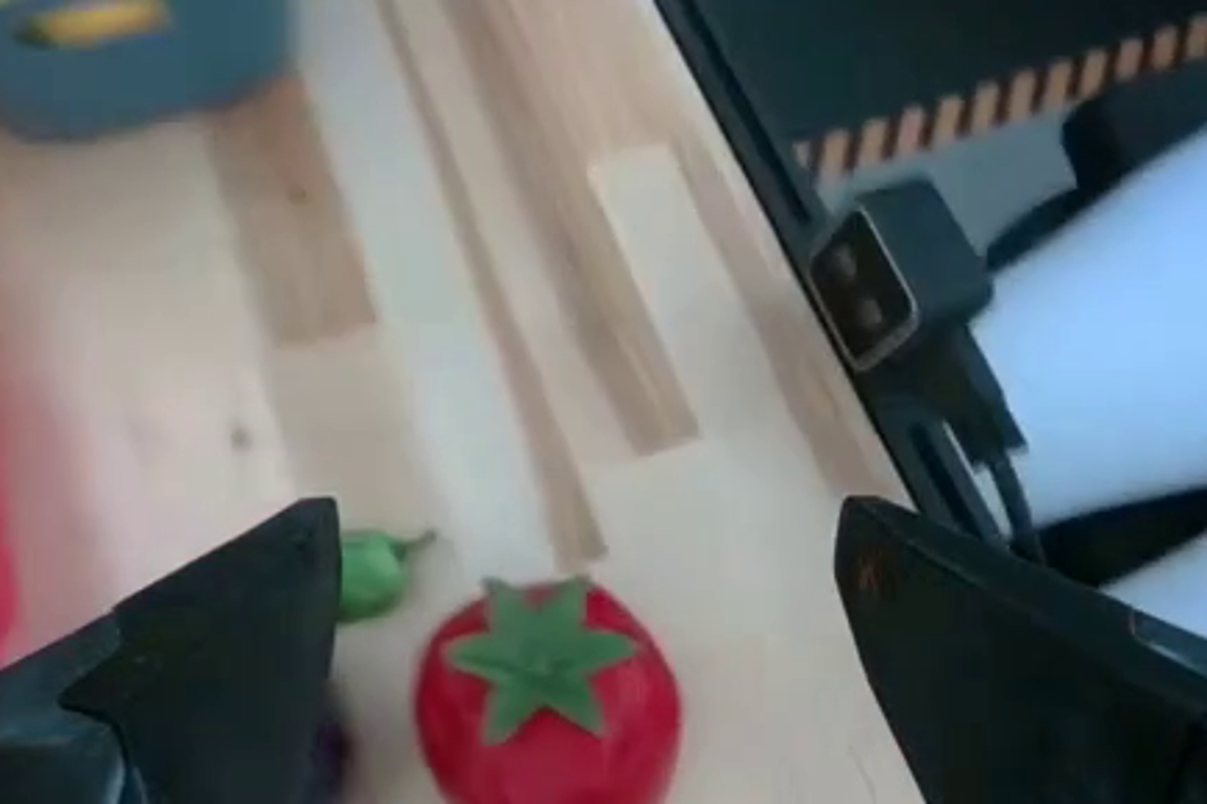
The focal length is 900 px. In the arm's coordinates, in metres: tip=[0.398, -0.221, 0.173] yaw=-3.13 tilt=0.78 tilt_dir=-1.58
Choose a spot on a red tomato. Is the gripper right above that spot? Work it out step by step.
Red tomato: at (543, 702)
Where the gripper would land: (542, 668)
Gap right in the image ~ 0.000 m
Gap up in the image ~ -0.008 m
Image right, in the arm's axes = (cos(yaw), sin(yaw)) = (cos(-3.13), sin(-3.13)) = (-1.000, -0.012)
Image up, in the arm's axes = (-sin(yaw), cos(yaw)) = (0.012, -1.000)
Move = gap right * image right + gap up * image up = 0.000 * (-1.000, -0.012) + (-0.008) * (0.012, -1.000) = (0.000, 0.008) m
New position = tip + move = (0.398, -0.221) + (0.000, 0.008) = (0.398, -0.213) m
Distance to move = sqrt(0.000**2 + 0.008**2) = 0.008 m
Lined up (within 0.02 m)? 0.008 < 0.02, so yes
